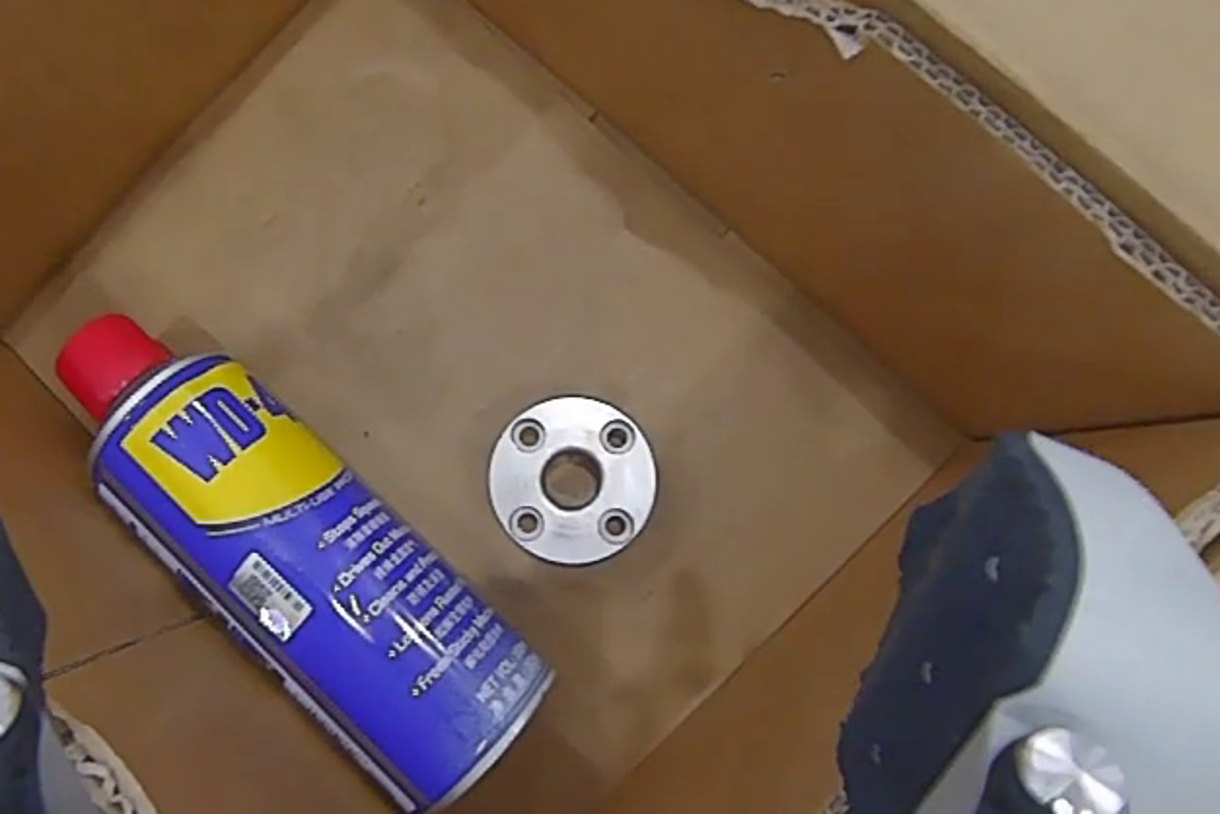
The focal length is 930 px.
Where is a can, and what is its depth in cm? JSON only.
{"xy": [318, 577], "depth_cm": 28.1}
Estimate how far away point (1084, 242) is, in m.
0.187
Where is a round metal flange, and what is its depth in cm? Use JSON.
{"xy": [569, 470], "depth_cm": 32.4}
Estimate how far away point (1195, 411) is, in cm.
19.9
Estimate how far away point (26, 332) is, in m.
0.367
